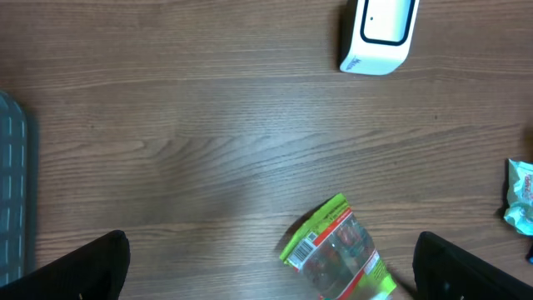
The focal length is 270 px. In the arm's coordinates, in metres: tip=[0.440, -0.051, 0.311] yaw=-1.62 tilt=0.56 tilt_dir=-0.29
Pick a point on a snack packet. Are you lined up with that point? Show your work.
Snack packet: pixel (330, 252)
Going straight down, the gripper lands at: (236, 190)
Gap right in the image ≈ 0.126 m
Gap up in the image ≈ -0.081 m
Image right, in the arm's axes = (cos(yaw), sin(yaw)) = (cos(-1.62), sin(-1.62)) = (-0.049, -0.999)
Image up, in the arm's axes = (-sin(yaw), cos(yaw)) = (0.999, -0.049)
Move = gap right * image right + gap up * image up = 0.126 * (-0.049, -0.999) + (-0.081) * (0.999, -0.049) = (-0.087, -0.122) m
Goal = tip + move = (0.440, -0.051) + (-0.087, -0.122) = (0.353, -0.173) m
Length of the move = sqrt((-0.087)^2 + (-0.122)^2) = 0.150 m
Lined up (within 0.02 m)? 0.150 >= 0.02, so no
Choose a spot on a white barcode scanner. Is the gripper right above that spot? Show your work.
White barcode scanner: pixel (378, 21)
Going straight down, the gripper lands at: (236, 190)
Gap right in the image ≈ 0.191 m
Gap up in the image ≈ 0.239 m
Image right, in the arm's axes = (cos(yaw), sin(yaw)) = (cos(-1.62), sin(-1.62)) = (-0.049, -0.999)
Image up, in the arm's axes = (-sin(yaw), cos(yaw)) = (0.999, -0.049)
Move = gap right * image right + gap up * image up = 0.191 * (-0.049, -0.999) + 0.239 * (0.999, -0.049) = (0.229, -0.203) m
Goal = tip + move = (0.440, -0.051) + (0.229, -0.203) = (0.669, -0.254) m
Length of the move = sqrt(0.229^2 + (-0.203)^2) = 0.306 m
Lined up (within 0.02 m)? 0.306 >= 0.02, so no
